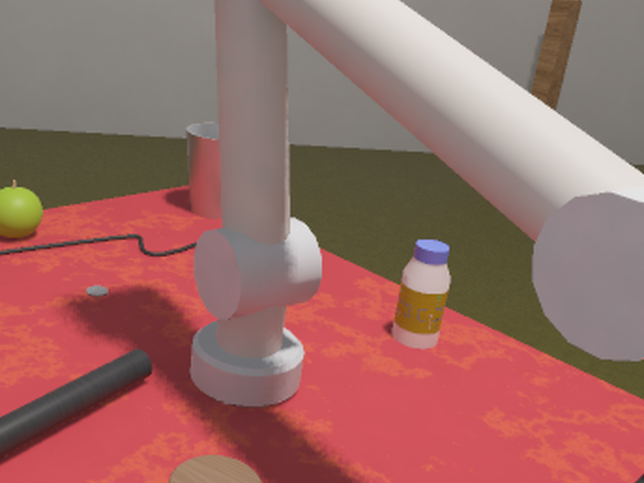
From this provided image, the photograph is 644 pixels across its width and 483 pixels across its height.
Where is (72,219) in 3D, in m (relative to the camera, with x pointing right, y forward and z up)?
(-0.305, 0.890, 0.026)

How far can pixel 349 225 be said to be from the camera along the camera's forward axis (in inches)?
116.66

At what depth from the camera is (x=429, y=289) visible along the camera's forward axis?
68.9 centimetres

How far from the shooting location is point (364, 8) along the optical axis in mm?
430

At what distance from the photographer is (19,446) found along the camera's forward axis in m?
0.483

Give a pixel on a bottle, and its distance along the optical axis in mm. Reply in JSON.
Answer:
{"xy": [422, 296], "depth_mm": 693}

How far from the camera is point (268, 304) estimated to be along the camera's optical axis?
562mm

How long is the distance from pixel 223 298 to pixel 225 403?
8.7 centimetres

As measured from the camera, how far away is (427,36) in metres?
0.409

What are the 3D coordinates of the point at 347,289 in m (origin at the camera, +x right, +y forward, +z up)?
(0.026, 0.813, -0.051)

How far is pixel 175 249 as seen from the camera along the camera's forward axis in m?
0.834

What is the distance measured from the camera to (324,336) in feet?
2.321
